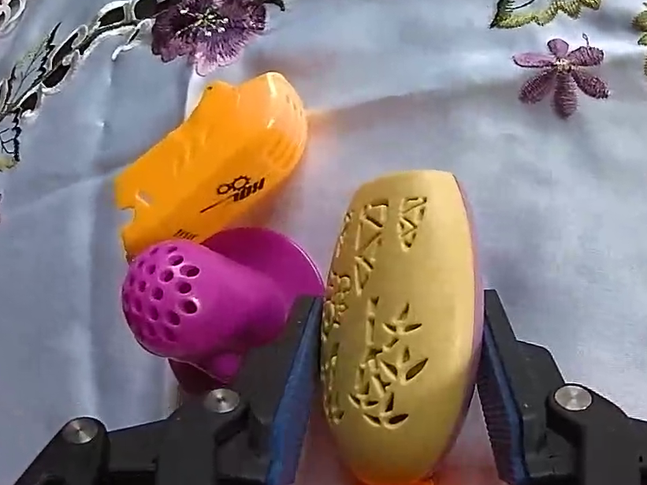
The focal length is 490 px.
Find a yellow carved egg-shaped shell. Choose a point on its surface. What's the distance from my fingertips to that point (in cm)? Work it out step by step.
Where the fingertips would meet: at (398, 313), depth ≈ 12.9 cm
Yellow carved egg-shaped shell: at (399, 339), depth ≈ 9.5 cm
Ahead = object depth - fingertip depth = 9.5 - 12.9 = -3.4 cm
Right of the fingertips ≈ 0.0 cm
Down from the fingertips ≈ -0.4 cm
Straight-line distance = √(ahead² + right² + down²) = √((-3.4)² + 0.0² + (-0.4)²) = 3.4 cm
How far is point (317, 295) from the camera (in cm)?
11.3
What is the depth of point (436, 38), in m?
0.155
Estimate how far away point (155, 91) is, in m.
0.180
